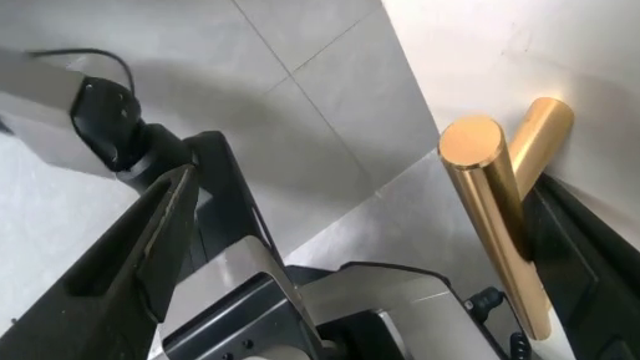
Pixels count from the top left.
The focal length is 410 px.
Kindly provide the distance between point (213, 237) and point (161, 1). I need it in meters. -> 0.364m
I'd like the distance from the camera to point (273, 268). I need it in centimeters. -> 45.8cm
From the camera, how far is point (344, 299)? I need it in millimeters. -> 699mm
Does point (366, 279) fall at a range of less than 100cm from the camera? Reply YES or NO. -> YES
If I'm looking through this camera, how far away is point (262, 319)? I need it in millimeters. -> 454mm
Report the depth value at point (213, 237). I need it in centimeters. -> 57.8cm
